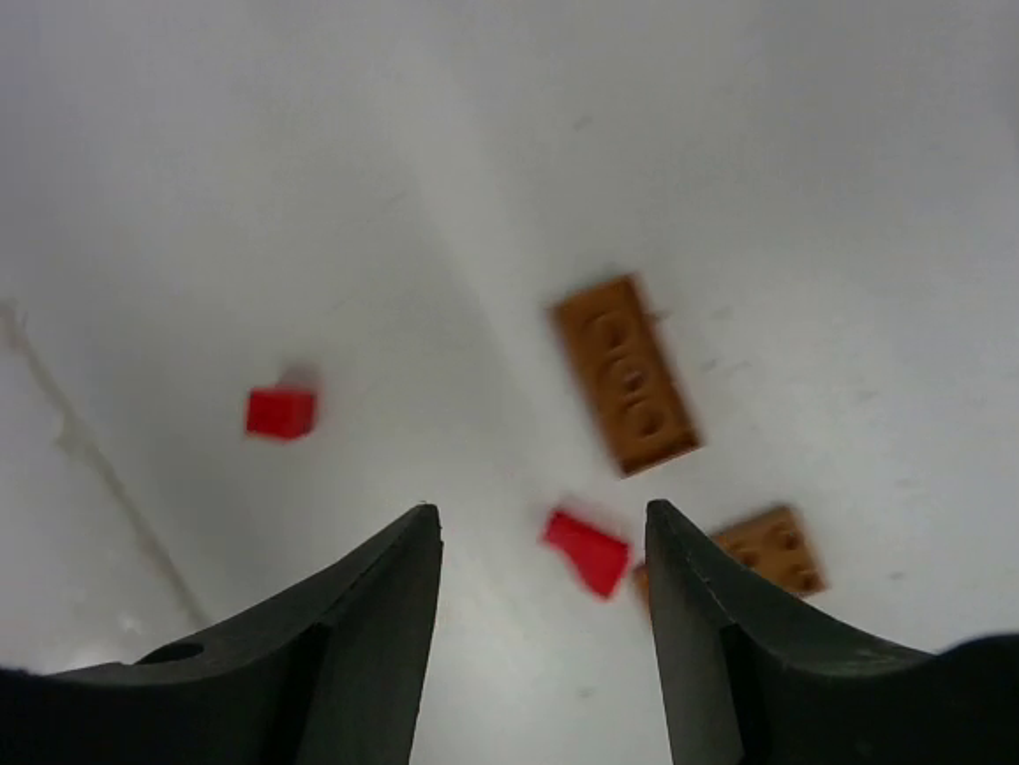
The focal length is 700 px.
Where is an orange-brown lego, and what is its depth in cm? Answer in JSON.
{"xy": [605, 326], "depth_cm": 23.8}
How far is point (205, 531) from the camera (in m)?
0.262
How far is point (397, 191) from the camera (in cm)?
24.2
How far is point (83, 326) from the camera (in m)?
0.252
